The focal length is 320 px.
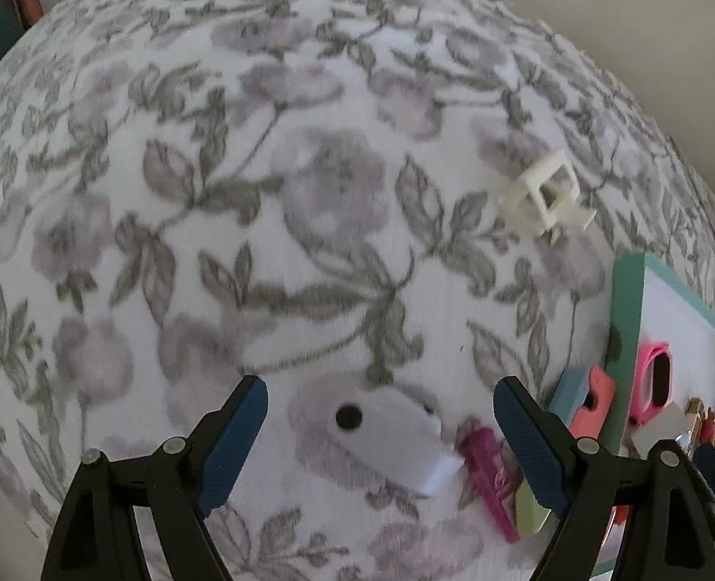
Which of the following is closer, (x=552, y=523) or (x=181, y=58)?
(x=552, y=523)

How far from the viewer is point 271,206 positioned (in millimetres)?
153

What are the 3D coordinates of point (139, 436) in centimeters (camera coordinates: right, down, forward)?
(-11.0, 7.1, 12.1)

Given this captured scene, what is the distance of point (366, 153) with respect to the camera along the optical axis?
0.167 meters

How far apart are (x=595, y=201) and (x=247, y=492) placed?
0.293 m

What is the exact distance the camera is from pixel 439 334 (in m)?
0.153

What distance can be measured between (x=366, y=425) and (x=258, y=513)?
0.083 meters

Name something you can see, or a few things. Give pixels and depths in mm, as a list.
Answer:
- floral bedspread (223,196): 151 mm

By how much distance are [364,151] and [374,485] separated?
17.4 centimetres

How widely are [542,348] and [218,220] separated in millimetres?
189

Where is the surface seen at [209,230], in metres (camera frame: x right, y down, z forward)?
(-0.074, -0.029, 0.146)

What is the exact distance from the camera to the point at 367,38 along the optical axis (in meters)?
0.186

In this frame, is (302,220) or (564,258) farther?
(564,258)

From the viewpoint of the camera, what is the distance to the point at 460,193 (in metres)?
0.171

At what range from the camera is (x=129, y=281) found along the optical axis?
0.441 feet

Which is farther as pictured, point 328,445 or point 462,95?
point 462,95

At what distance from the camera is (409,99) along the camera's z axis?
0.591ft

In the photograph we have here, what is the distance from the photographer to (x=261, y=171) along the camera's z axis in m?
0.156
